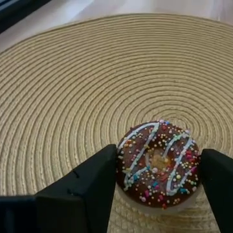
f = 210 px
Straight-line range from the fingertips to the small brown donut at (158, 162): 0.6 centimetres.
